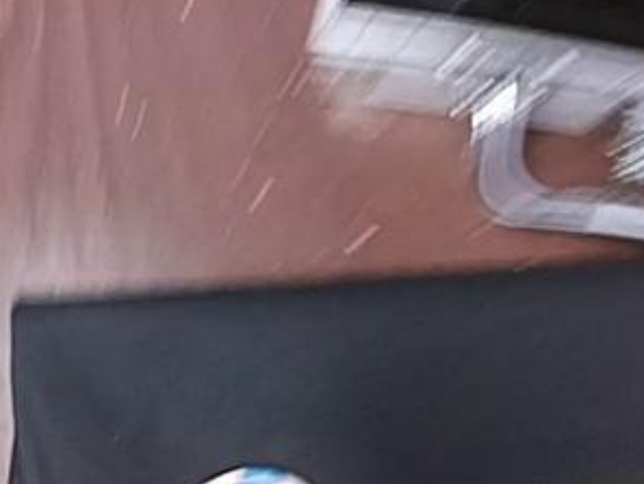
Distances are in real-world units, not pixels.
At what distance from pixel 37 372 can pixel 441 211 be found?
0.130 metres

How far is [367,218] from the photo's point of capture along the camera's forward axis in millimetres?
218

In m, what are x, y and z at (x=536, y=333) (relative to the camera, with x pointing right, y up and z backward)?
(0.059, -0.025, -0.196)

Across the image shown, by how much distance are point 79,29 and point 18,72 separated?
0.028 metres

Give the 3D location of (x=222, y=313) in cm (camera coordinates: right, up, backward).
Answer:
(-2.8, -2.0, -20.8)

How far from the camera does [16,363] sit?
0.209 m

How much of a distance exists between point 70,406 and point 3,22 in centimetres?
15.7

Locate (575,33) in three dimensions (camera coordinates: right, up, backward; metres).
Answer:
(0.073, 0.061, -0.198)

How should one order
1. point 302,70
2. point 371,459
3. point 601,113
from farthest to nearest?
point 302,70, point 601,113, point 371,459

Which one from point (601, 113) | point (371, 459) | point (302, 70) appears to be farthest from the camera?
point (302, 70)

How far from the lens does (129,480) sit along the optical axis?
0.192 metres

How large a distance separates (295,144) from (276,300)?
2.04 inches

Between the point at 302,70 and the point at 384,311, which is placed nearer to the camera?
the point at 384,311

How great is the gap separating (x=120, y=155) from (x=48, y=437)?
0.093 meters

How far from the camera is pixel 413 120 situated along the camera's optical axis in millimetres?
229

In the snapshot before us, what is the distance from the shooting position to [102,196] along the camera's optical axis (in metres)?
0.231

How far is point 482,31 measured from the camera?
20.1cm

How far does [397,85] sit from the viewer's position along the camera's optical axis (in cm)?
23.1

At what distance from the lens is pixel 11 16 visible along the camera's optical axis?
26.6 centimetres

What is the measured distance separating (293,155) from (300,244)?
1.18 inches

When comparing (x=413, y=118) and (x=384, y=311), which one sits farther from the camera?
(x=413, y=118)

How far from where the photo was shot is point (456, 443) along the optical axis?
0.188 m

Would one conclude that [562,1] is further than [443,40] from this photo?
Yes
